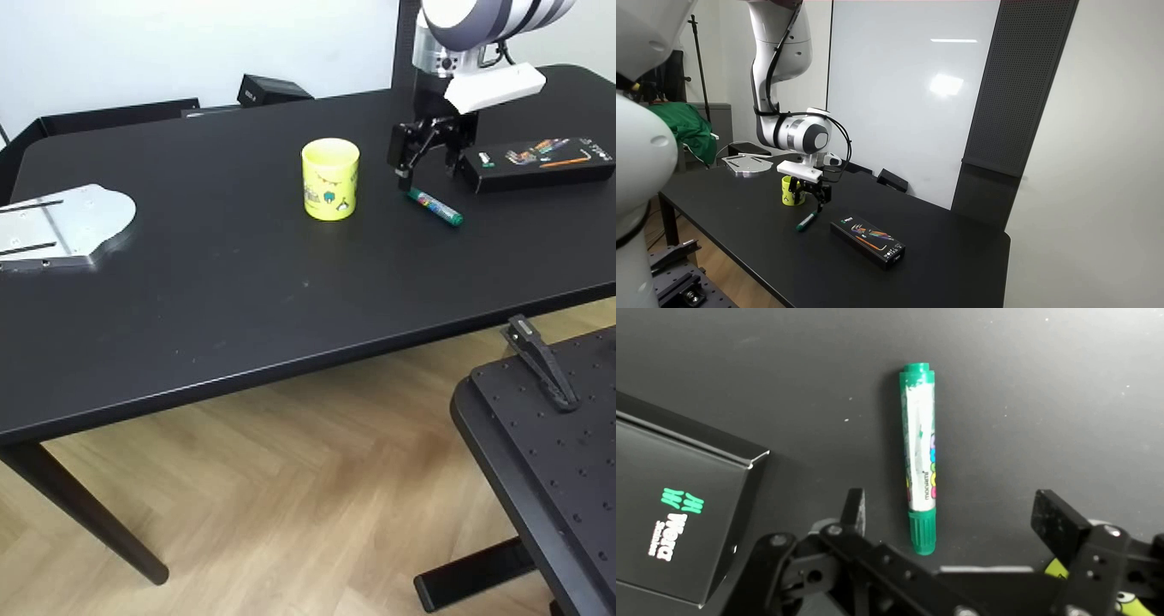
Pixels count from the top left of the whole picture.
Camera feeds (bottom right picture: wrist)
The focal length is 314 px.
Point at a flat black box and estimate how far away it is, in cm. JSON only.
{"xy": [680, 547], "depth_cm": 17.2}
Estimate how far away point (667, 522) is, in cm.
16.8
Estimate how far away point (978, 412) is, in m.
0.195
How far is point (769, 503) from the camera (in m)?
0.203
